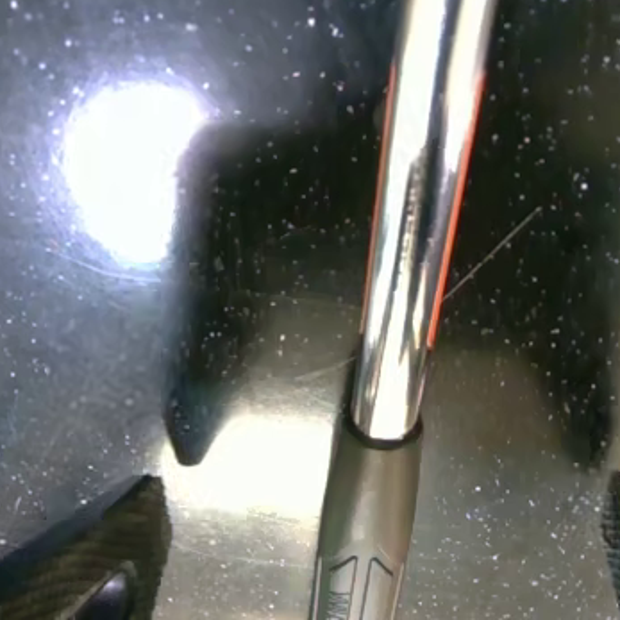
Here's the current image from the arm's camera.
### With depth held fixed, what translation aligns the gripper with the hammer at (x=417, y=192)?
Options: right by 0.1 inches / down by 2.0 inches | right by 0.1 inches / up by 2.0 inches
right by 0.1 inches / up by 2.0 inches

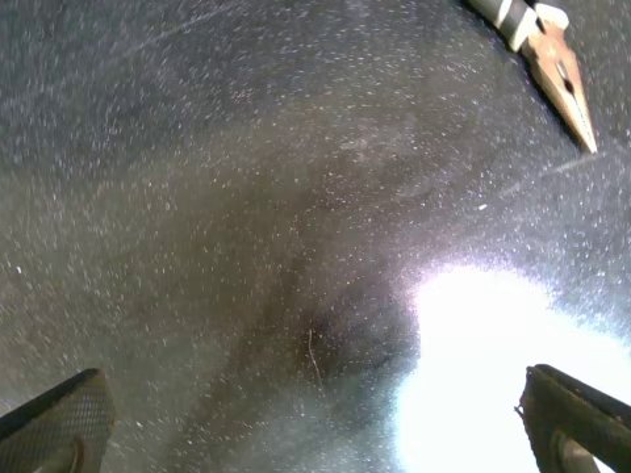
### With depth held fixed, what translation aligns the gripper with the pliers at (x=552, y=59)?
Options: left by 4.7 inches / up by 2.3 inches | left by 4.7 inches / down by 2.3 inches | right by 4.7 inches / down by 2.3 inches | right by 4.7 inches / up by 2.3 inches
right by 4.7 inches / up by 2.3 inches

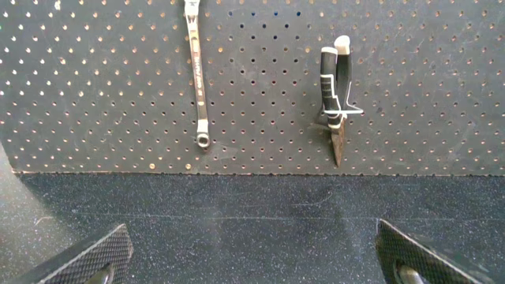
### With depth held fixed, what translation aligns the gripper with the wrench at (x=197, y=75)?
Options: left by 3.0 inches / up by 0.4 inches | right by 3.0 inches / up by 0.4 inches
left by 3.0 inches / up by 0.4 inches

